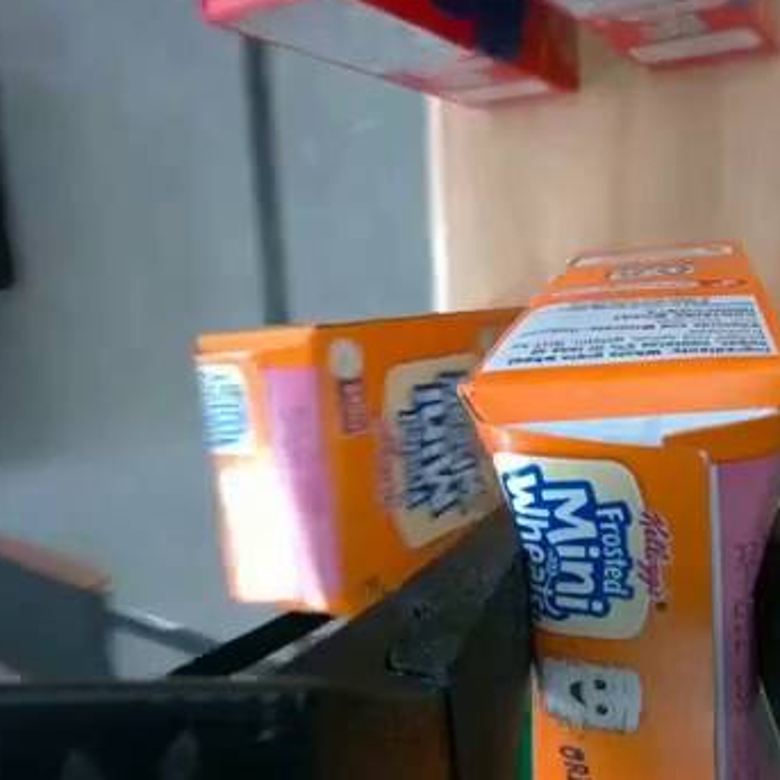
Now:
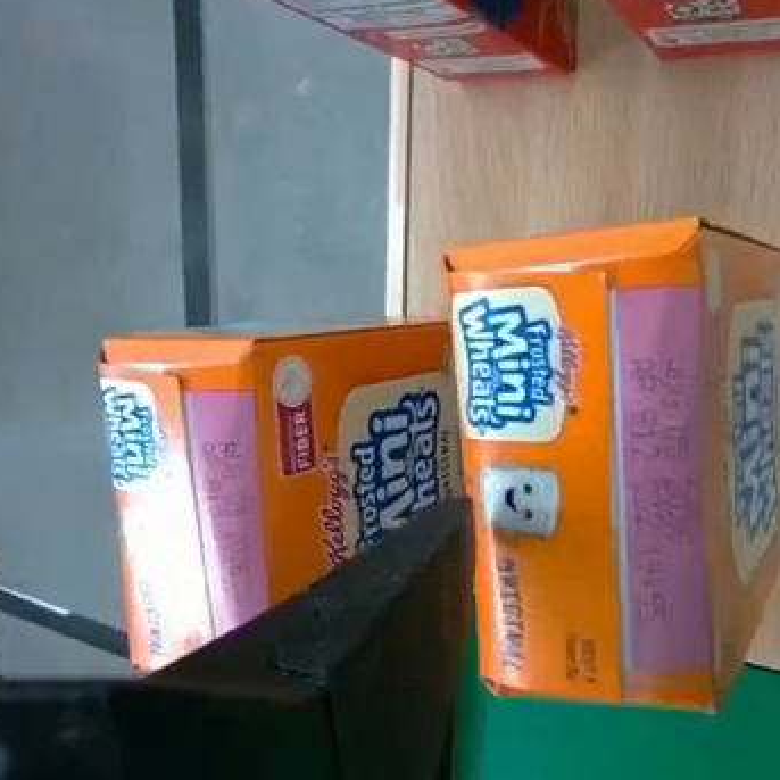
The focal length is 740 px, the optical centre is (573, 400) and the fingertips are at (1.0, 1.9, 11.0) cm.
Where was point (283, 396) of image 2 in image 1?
[338, 371]
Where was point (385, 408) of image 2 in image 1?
[424, 382]
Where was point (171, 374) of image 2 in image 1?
[253, 357]
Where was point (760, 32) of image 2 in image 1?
[732, 42]
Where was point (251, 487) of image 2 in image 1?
[317, 443]
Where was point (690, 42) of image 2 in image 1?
[671, 56]
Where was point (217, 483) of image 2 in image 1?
[290, 440]
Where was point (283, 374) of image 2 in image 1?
[338, 353]
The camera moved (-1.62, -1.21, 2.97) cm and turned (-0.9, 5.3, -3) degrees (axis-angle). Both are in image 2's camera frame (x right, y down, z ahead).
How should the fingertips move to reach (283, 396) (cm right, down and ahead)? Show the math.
In image 1: (338, 371)
Lens distortion: small
Corrected for the turn = (338, 371) rotated by (0.9, -5.3, 3) degrees = (262, 344)
Shift in y = 344 - 396 = -52 px
Pixels from centre = 344 - 400 = -56 px
Depth = (focal length * move down - pixels from centre * move ahead) / shift = (740 * (-1.21) - (-56) * 2.97) / (-52) = (-895.4 - (-166.32)) / (-52) = -729.08 / (-52) = 14.0 cm
Right of the camera = (x - centre x) * depth / focal length = (283 - 573) * 14.0 / 740 = -5.5 cm
Down from the camera = (y - centre y) * depth / focal length = (396 - 400) * 14.0 / 740 = -0.1 cm
Offset = (right, down, depth) - fingertips = (-5.5, -0.1, 14.0) - (1.0, 1.9, 11.0) = (-6.5, -2.0, 3.0) cm
Between the fingers? no
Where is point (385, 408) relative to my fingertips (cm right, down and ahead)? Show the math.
In image 1: (424, 382)
Lens distortion: small
Corrected for the turn = (424, 382) rotated by (0.9, -5.3, 3) degrees = (353, 360)
Shift in y = 360 - 408 = -48 px
Pixels from centre = 360 - 400 = -40 px
Depth = (focal length * move down - pixels from centre * move ahead) / shift = (740 * (-1.21) - (-40) * 2.97) / (-48) = (-895.4 - (-118.8)) / (-48) = -776.6 / (-48) = 16.2 cm
Right of the camera = (x - centre x) * depth / focal length = (385 - 573) * 16.2 / 740 = -4.1 cm
Down from the camera = (y - centre y) * depth / focal length = (408 - 400) * 16.2 / 740 = 0.2 cm
Offset = (right, down, depth) - fingertips = (-4.1, 0.2, 16.2) - (1.0, 1.9, 11.0) = (-5.1, -1.7, 5.2) cm
Between the fingers? no
